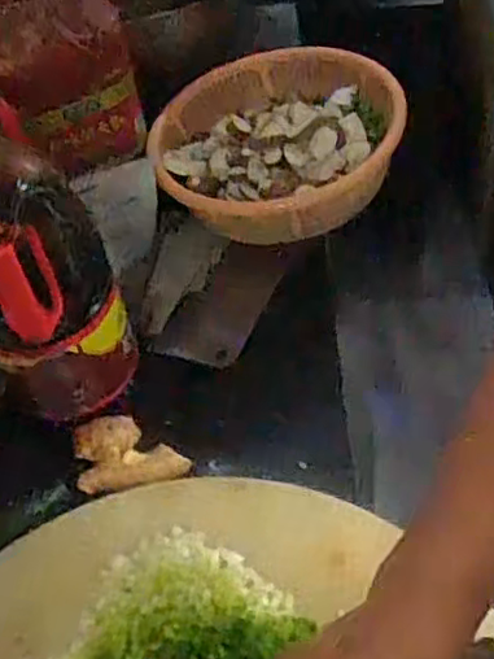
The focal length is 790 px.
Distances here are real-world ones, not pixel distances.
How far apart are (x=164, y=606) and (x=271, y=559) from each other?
0.08 meters

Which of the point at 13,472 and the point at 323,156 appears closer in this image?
the point at 13,472

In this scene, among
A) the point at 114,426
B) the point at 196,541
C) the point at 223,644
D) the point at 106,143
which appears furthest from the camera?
the point at 106,143

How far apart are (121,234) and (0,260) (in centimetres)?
20.3

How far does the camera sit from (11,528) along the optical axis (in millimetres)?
617

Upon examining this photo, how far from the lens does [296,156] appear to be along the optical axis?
698 millimetres

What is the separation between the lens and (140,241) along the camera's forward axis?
71.5cm

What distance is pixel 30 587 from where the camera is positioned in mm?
570

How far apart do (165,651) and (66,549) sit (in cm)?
11.4

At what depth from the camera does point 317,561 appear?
556 millimetres

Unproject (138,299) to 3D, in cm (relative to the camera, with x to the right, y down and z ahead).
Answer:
(-9.7, -2.9, 71.1)

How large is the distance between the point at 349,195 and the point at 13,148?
0.962 feet

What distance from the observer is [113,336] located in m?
0.64

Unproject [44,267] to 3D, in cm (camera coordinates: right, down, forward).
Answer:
(-13.8, -4.3, 54.3)

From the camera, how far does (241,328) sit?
28.32 inches

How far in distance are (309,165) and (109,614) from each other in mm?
390

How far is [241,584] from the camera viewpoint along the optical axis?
550 mm

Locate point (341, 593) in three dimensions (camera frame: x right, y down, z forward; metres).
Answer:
(0.062, 0.170, 0.540)

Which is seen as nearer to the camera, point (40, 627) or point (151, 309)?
point (40, 627)

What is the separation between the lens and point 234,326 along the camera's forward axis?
28.48 inches

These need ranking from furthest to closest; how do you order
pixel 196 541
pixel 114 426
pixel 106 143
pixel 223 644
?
pixel 106 143, pixel 114 426, pixel 196 541, pixel 223 644

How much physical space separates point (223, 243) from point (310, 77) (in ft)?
0.72
